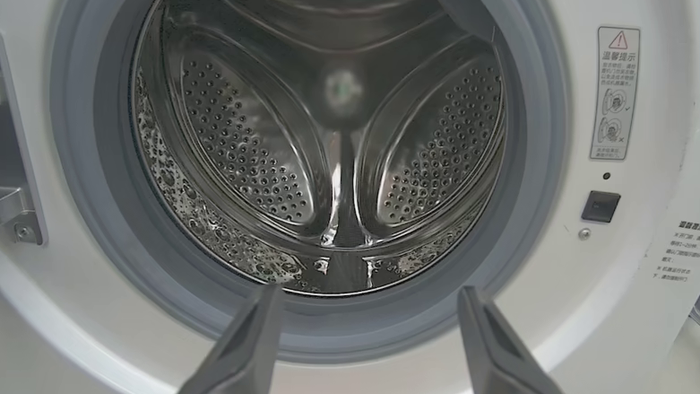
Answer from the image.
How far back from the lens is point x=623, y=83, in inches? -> I'd say 10.1 inches.
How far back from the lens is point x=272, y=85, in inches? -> I'd say 24.9 inches.
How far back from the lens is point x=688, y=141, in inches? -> I'd say 9.9 inches.
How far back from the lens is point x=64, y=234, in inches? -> I'd say 12.3 inches.
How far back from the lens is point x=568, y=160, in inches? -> I'd say 11.0 inches.
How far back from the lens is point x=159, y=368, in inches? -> I'd say 13.8 inches.
